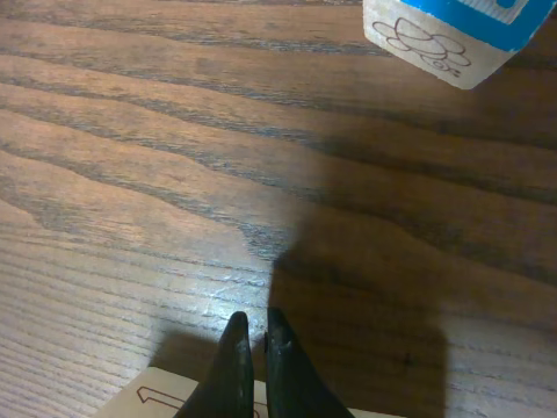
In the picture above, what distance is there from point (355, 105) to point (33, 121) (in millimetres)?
110

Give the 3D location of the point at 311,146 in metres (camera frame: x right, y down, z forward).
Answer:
(0.009, -0.017, 0.105)

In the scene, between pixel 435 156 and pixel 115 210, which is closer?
pixel 435 156

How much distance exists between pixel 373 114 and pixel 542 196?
0.044 meters

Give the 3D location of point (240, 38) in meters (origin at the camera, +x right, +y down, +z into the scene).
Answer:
(-0.011, -0.049, 0.107)

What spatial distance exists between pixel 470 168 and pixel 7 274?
158 mm

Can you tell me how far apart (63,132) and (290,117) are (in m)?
0.079

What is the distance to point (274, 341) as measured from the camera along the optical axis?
0.079 meters

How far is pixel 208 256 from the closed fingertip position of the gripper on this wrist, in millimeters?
31

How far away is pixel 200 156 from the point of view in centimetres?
11.2

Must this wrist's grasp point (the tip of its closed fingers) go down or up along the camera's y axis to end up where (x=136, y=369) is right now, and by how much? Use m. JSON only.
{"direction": "down", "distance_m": 0.020}

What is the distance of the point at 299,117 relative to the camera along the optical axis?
10.5 cm

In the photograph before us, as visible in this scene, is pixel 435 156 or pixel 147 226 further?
pixel 147 226

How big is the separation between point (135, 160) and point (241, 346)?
0.228 ft

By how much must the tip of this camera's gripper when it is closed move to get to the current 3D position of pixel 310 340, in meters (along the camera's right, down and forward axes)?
(0.017, 0.003, 0.015)

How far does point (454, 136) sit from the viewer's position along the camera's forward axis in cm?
9.7

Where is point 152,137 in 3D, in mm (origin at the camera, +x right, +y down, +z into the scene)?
(-40, -22, 116)

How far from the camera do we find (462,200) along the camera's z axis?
98mm

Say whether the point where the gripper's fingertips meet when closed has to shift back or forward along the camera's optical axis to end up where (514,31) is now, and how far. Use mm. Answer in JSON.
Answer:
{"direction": "back", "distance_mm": 29}

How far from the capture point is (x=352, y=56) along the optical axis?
0.101 meters

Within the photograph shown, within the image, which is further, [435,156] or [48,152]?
[48,152]

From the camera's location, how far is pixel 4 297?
0.135m

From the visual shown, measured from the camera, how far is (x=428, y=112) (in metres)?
0.098

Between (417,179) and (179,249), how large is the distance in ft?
0.235

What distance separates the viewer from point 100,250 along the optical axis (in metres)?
0.123
